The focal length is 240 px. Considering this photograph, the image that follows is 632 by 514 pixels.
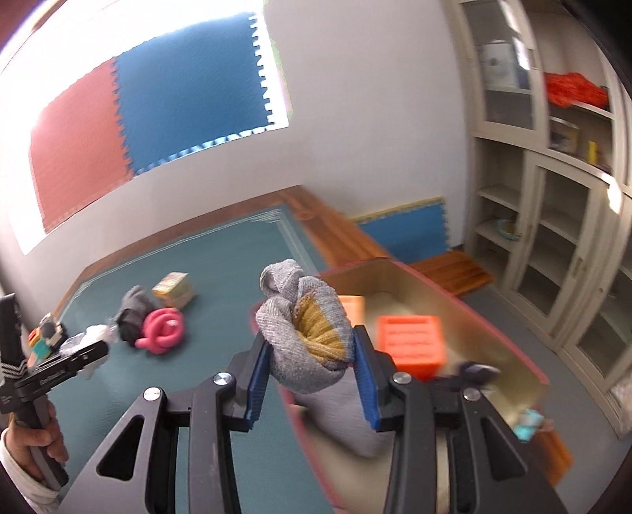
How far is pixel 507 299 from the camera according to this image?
1.040 m

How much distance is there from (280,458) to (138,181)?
2.995ft

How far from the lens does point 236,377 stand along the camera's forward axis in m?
0.080

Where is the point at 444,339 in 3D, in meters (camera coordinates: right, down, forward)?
(0.148, 0.077, 0.231)

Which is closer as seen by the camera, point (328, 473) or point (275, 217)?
point (328, 473)

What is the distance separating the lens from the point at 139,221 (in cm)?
73.2

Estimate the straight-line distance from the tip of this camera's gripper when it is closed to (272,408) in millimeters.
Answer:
131

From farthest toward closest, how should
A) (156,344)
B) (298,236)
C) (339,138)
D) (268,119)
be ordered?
1. (339,138)
2. (268,119)
3. (298,236)
4. (156,344)

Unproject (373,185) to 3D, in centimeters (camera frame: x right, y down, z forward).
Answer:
(26.2, -35.2, 95.0)

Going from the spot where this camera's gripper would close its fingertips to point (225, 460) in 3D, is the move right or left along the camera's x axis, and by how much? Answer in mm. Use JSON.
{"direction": "left", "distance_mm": 22}

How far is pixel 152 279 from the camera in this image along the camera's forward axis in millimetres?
467

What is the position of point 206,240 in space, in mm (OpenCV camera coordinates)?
(-268, -75, 580)

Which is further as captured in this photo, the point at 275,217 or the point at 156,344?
the point at 275,217

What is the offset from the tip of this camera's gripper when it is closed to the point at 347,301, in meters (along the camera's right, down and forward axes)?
(0.034, -0.006, 0.105)

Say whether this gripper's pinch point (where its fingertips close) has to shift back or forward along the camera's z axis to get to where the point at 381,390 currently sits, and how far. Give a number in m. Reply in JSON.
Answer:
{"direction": "back", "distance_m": 0.058}

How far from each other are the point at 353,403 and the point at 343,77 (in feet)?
3.176

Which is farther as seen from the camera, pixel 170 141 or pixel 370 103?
pixel 370 103

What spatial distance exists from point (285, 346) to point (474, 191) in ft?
4.710

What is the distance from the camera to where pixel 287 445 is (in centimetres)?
17.3

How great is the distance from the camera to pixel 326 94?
2.324 ft

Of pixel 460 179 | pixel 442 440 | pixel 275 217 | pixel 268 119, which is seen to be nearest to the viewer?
pixel 442 440

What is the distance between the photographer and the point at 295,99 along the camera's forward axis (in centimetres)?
69.3

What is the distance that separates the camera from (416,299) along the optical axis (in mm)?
262

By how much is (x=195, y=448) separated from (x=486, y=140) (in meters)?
1.535

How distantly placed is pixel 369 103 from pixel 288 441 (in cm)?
102.0

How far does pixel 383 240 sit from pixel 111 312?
3.403ft

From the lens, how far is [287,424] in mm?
192
